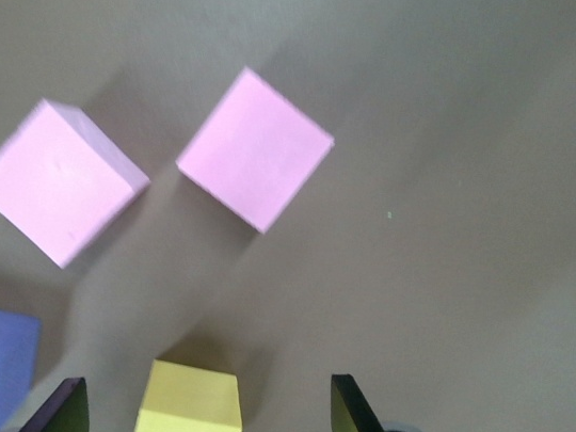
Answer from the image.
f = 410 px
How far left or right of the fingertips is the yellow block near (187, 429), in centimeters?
Left by 1.8 centimeters.
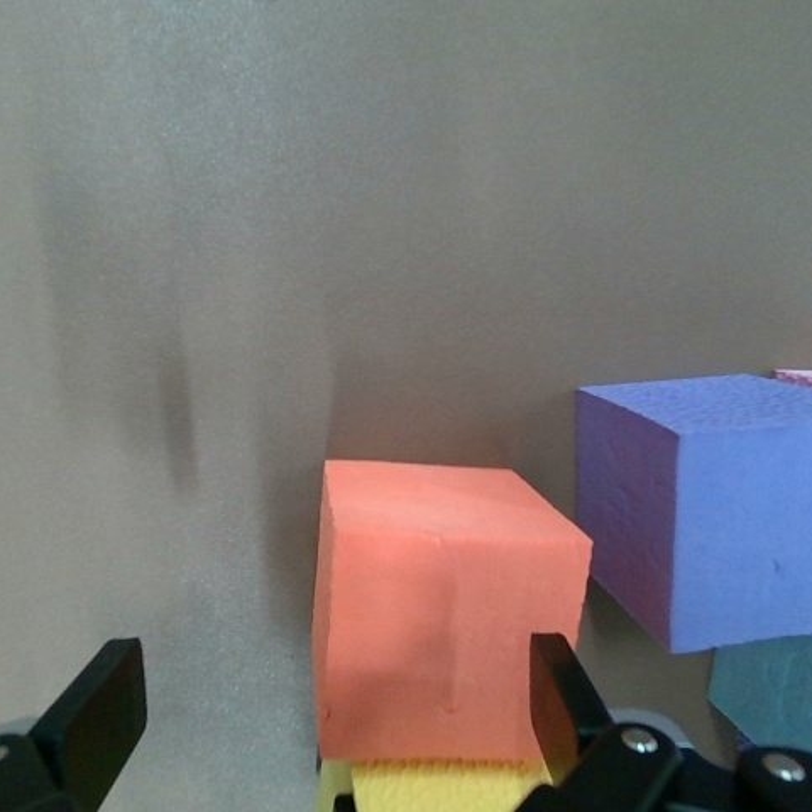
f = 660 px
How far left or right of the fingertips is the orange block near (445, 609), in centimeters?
Right by 2.5 centimeters.
